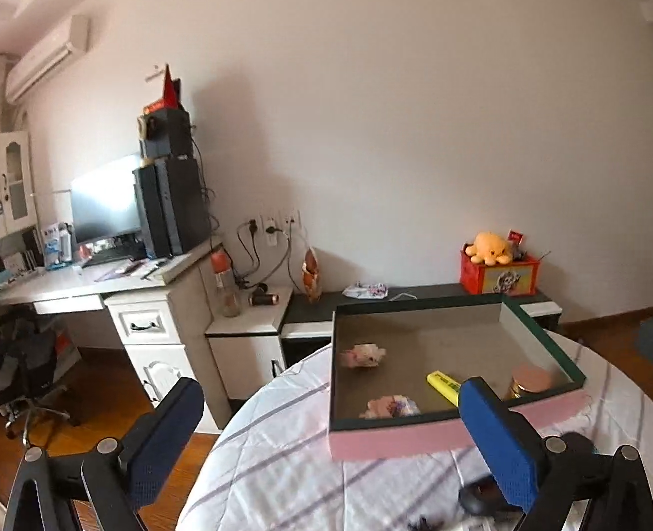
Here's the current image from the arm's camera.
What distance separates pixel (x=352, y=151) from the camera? About 124.1 cm
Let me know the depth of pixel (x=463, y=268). About 132.1 cm
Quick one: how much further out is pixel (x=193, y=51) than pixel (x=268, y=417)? About 79.9 cm
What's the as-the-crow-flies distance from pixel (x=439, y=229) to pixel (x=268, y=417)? About 120.0 cm
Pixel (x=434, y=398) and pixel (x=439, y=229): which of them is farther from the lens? Pixel (x=439, y=229)
